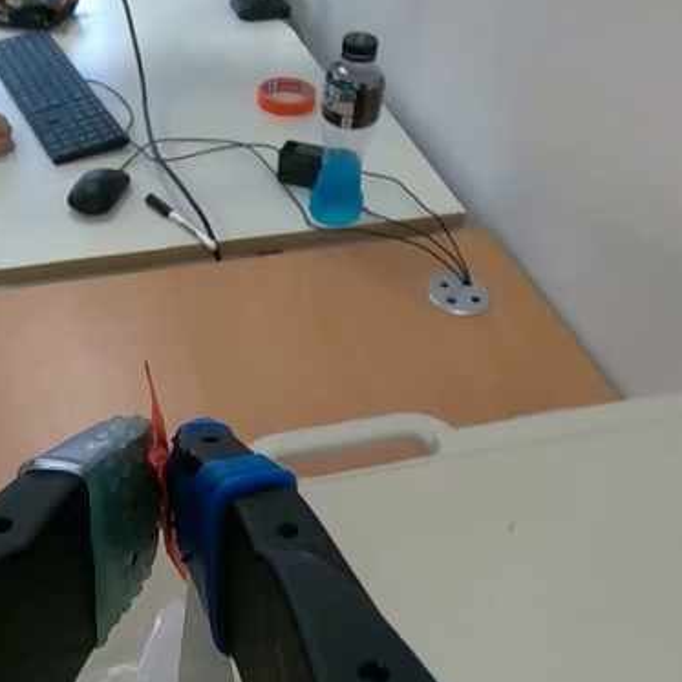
Is the blue liquid's width under 8 cm? (Y/N) Y
What's the biggest dimension of the blue liquid? I'd put the blue liquid at 9 cm.
How far does the camera sit from the handle? Depth: 44 cm.
Tell me the distance from the camera to the blue liquid. Roughly 90 cm.
